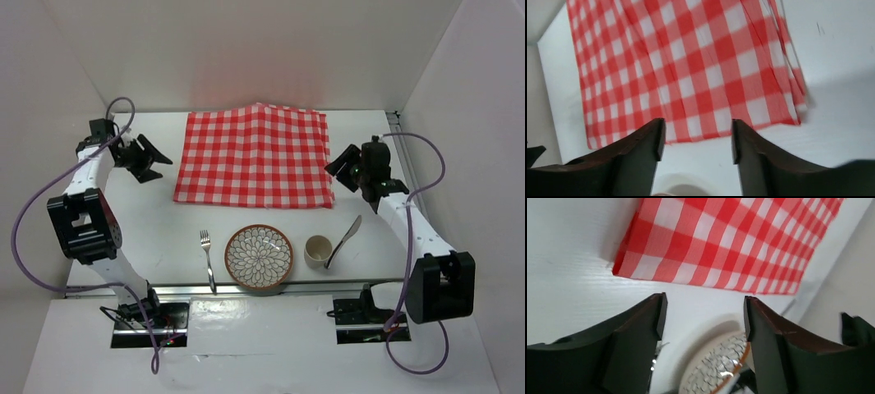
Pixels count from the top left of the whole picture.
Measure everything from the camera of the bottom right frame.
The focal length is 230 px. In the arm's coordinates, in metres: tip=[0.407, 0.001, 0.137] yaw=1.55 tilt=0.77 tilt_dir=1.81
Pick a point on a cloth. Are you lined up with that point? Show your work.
Cloth: pixel (747, 208)
Spot straight below the gripper: (617, 228)
Error right in the picture ~ 0.183 m
Error up in the picture ~ -0.031 m, ignoring height (the point only appears above the landing spot because of the viewpoint)
Picture right, in the arm's axes = (cos(yaw), sin(yaw)) = (cos(1.55), sin(1.55)) = (0.021, 1.000)
Picture up, in the arm's axes = (-sin(yaw), cos(yaw)) = (-1.000, 0.021)
Move = error right * picture right + error up * picture up = 0.183 * (0.021, 1.000) + (-0.031) * (-1.000, 0.021) = (0.035, 0.182) m
New position = tip + move = (0.407, 0.001) + (0.035, 0.182) = (0.442, 0.183) m
Distance to move = sqrt(0.035**2 + 0.182**2) = 0.185 m
Lined up (within 0.02 m)? 0.185 >= 0.02, so no
